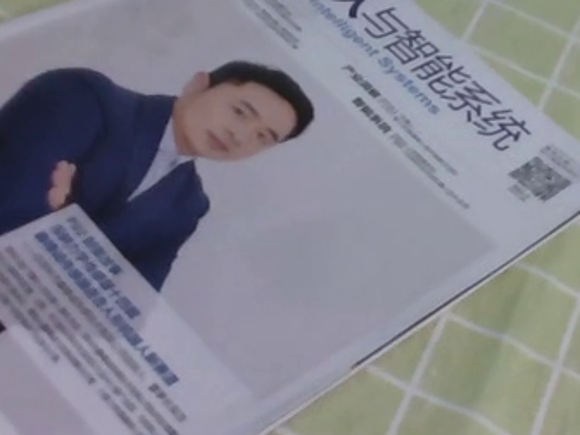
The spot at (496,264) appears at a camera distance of 42.7 centimeters.
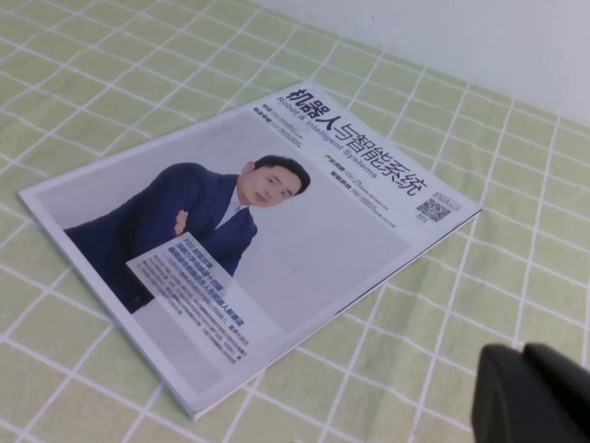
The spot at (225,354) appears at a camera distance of 35.1 centimeters.
